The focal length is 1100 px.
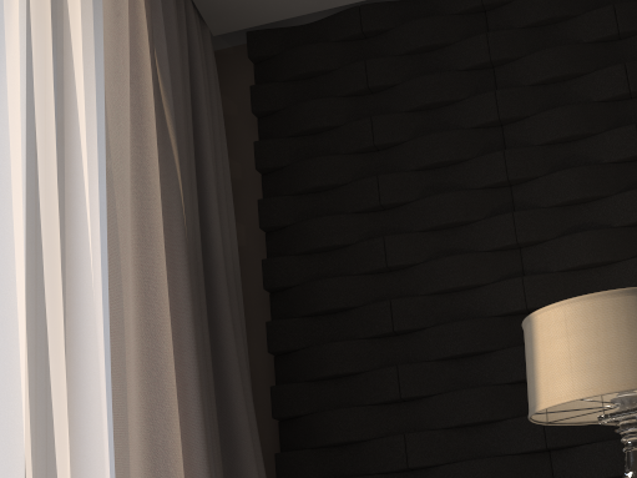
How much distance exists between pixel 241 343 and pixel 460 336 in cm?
65

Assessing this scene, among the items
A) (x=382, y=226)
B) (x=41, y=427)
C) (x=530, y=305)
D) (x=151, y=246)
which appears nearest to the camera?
(x=41, y=427)

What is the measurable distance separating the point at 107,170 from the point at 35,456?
743 millimetres

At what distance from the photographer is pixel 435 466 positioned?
3.11 m

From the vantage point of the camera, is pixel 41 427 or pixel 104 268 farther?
pixel 104 268

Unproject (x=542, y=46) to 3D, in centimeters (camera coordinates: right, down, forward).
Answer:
(70, -60, 335)

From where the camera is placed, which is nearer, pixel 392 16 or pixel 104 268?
pixel 104 268

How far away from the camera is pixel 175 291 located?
2723 mm

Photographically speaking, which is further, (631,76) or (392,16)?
(392,16)

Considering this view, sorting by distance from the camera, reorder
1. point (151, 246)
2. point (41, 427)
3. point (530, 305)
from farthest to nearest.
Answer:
point (530, 305) → point (151, 246) → point (41, 427)

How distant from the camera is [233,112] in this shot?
12.2ft

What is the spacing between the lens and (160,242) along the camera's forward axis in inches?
106

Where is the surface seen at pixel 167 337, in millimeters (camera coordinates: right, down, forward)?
(-350, 230, 2615)

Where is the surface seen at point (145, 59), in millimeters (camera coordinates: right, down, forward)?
(-435, -455, 2835)

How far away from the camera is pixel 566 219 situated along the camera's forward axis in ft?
10.4

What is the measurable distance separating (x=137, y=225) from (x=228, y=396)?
0.61m

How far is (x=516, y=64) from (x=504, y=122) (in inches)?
7.6

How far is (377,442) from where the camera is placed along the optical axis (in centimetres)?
316

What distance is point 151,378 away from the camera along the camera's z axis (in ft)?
8.42

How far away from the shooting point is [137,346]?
258 centimetres

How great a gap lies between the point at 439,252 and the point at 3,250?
62.0 inches

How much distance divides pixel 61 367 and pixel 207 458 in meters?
0.58

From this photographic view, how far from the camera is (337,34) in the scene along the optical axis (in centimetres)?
359
